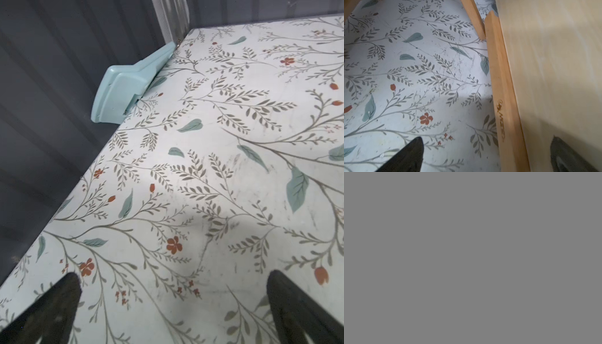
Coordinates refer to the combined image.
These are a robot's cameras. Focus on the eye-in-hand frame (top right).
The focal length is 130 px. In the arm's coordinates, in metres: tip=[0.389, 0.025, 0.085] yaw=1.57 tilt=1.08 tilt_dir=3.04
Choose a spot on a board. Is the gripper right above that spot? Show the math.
Board: pixel (588, 59)
Where the gripper would land: (478, 153)
Error right in the picture ≈ 0.058 m
Error up in the picture ≈ 0.044 m
Picture right, in the arm's axes = (cos(yaw), sin(yaw)) = (cos(1.57), sin(1.57)) = (0.001, 1.000)
Picture up, in the arm's axes = (-sin(yaw), cos(yaw)) = (-1.000, 0.001)
Move = error right × picture right + error up × picture up = 0.058 × (0.001, 1.000) + 0.044 × (-1.000, 0.001) = (-0.044, 0.058) m
Target = tip + move = (0.389, 0.025) + (-0.044, 0.058) = (0.345, 0.083) m
Distance to move = √((-0.044)² + 0.058²) = 0.073 m
Lined up (within 0.02 m)? 0.073 ≥ 0.02, so no
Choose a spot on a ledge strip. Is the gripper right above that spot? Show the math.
Ledge strip: pixel (501, 88)
Where the gripper would land: (478, 153)
Error right in the picture ≈ 0.016 m
Error up in the picture ≈ 0.054 m
Picture right, in the arm's axes = (cos(yaw), sin(yaw)) = (cos(1.57), sin(1.57)) = (0.001, 1.000)
Picture up, in the arm's axes = (-sin(yaw), cos(yaw)) = (-1.000, 0.001)
Move = error right × picture right + error up × picture up = 0.016 × (0.001, 1.000) + 0.054 × (-1.000, 0.001) = (-0.054, 0.016) m
Target = tip + move = (0.389, 0.025) + (-0.054, 0.016) = (0.335, 0.041) m
Distance to move = √((-0.054)² + 0.016²) = 0.056 m
Lined up (within 0.02 m)? 0.056 ≥ 0.02, so no
